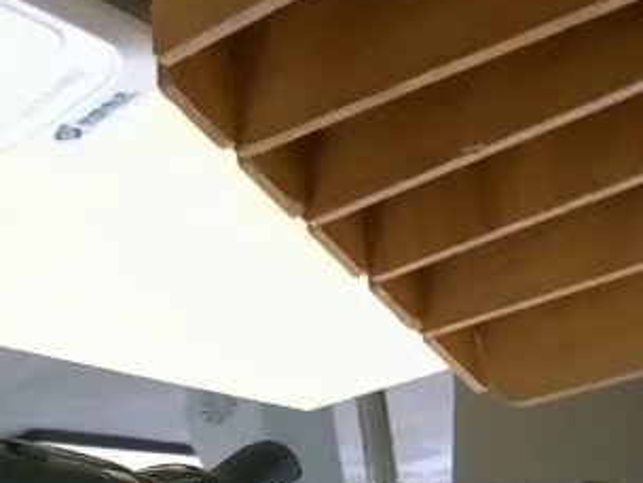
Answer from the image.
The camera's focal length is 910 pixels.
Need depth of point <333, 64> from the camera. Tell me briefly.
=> Looks like 20.3cm.
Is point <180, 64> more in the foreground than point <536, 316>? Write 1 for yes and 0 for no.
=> 1
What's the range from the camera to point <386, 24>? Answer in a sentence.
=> It's 19.8cm away.
